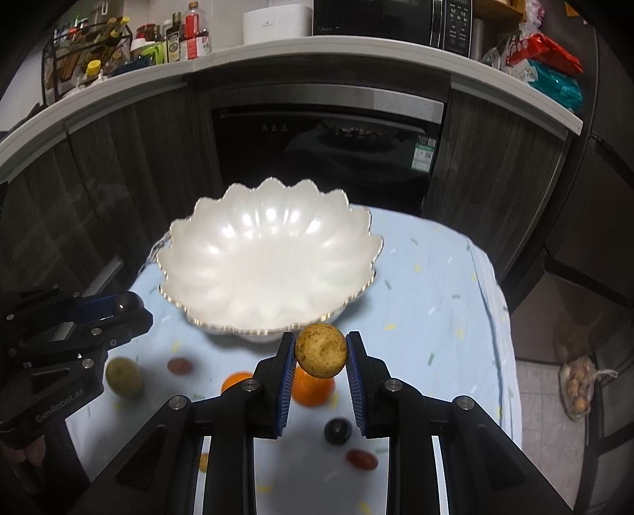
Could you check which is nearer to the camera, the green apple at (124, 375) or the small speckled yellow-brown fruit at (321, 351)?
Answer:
small speckled yellow-brown fruit
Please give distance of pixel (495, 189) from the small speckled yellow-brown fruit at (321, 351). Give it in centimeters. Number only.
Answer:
58.9
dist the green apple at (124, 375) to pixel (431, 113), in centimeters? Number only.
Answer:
65.8
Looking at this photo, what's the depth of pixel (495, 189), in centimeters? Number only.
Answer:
44.4
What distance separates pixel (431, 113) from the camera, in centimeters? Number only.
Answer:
38.7
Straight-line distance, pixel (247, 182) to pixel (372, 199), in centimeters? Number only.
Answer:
37.0
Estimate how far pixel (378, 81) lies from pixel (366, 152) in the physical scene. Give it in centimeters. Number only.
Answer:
17.8
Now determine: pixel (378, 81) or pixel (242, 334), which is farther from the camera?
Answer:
pixel (378, 81)
